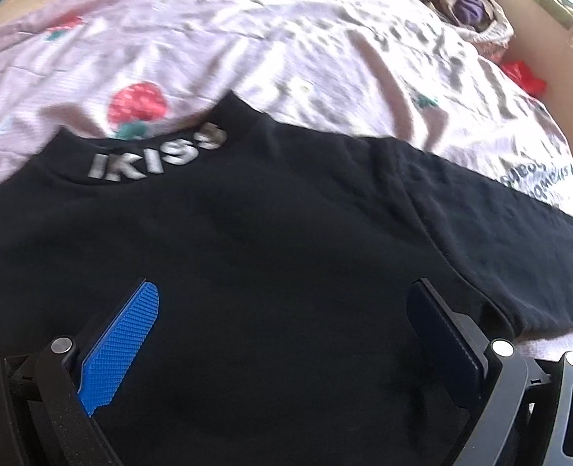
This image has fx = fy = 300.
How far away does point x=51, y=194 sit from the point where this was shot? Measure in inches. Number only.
6.0
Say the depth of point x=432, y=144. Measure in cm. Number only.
23.8
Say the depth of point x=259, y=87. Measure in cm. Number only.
24.2
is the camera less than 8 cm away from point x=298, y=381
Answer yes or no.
No.
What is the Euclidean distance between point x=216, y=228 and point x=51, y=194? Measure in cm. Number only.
11.5
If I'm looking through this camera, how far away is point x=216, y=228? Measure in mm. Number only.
166
